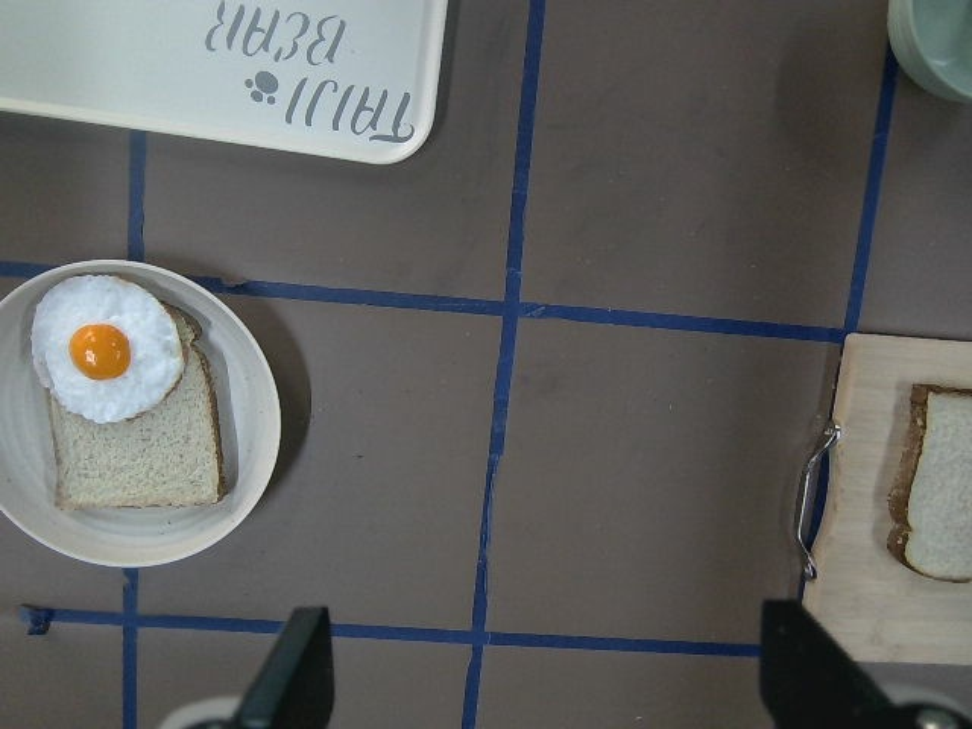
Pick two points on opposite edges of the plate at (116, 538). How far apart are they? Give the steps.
Real size: about 20.0 cm
Opposite edges: (140, 263), (140, 565)
Size in pixels = 565 - 263 = 302 px
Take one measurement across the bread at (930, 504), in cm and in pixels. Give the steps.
Real size: about 13.7 cm
Opposite edges: (930, 385), (930, 576)
Size in pixels = 576 - 385 = 191 px
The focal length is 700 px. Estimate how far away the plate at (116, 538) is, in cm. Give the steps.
Depth = focal length * real size / size in pixels = 700 * 20.0 / 302 = 46.4 cm
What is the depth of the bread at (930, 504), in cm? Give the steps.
Depth = focal length * real size / size in pixels = 700 * 13.7 / 191 = 50.2 cm
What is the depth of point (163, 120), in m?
0.438
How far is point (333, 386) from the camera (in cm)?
47.3
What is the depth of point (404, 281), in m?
0.465
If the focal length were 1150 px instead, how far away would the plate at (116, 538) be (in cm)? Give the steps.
Depth = focal length * real size / size in pixels = 1150 * 20.0 / 302 = 76.2 cm
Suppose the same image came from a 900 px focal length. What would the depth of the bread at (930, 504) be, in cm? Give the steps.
Depth = focal length * real size / size in pixels = 900 * 13.7 / 191 = 64.6 cm
